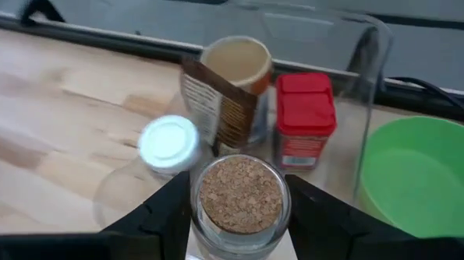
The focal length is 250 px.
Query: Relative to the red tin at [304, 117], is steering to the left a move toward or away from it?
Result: away from
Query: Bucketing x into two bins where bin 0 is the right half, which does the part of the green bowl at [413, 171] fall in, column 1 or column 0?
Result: column 0
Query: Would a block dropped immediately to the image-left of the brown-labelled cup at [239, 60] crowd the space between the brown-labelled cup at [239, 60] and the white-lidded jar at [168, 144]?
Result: yes
